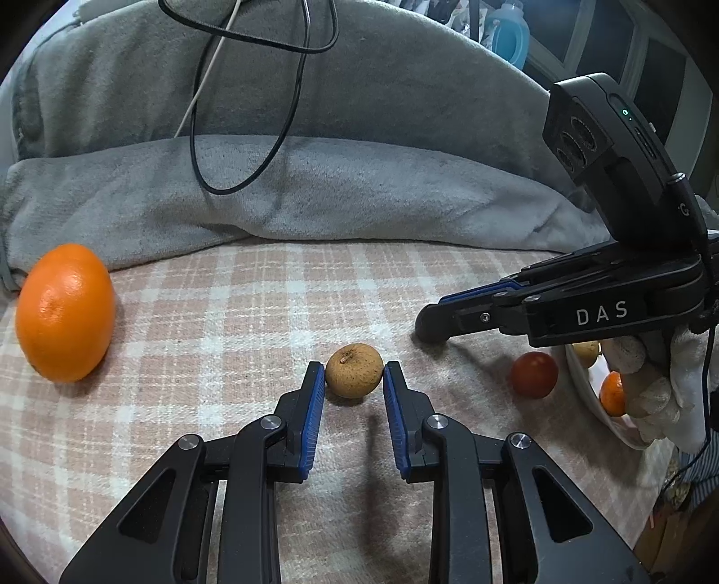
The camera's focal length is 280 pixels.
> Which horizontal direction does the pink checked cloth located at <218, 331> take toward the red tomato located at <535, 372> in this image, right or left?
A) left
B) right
B
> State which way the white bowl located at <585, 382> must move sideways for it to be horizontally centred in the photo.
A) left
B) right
A
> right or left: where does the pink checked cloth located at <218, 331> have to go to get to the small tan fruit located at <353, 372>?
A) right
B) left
A
